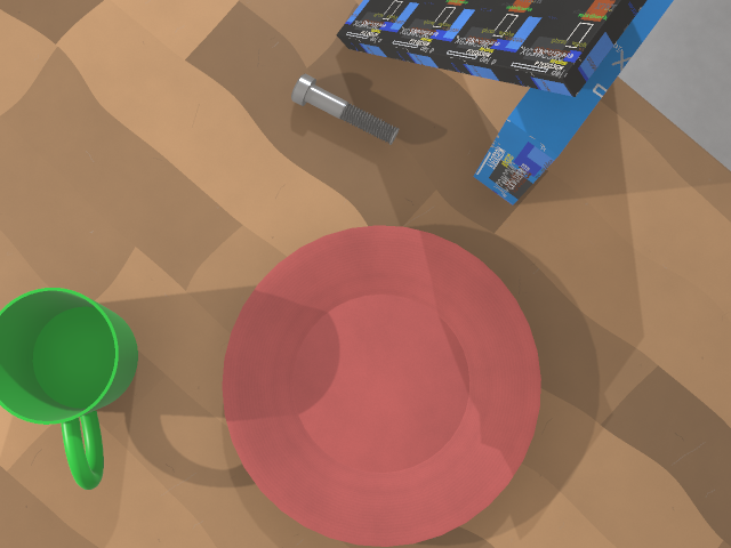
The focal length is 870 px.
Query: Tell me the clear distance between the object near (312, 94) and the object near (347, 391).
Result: 5 centimetres
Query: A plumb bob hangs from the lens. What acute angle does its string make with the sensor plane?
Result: 84°
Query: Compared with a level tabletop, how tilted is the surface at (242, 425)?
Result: 15°
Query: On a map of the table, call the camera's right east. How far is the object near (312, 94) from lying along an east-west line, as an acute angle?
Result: 28°
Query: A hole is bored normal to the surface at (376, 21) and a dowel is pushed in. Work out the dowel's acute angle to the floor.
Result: 42°
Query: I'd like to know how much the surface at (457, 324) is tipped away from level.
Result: 23°
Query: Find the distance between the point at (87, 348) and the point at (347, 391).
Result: 16 centimetres
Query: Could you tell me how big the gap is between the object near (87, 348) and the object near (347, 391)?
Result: 5 centimetres
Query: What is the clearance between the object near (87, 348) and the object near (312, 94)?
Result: 17 centimetres
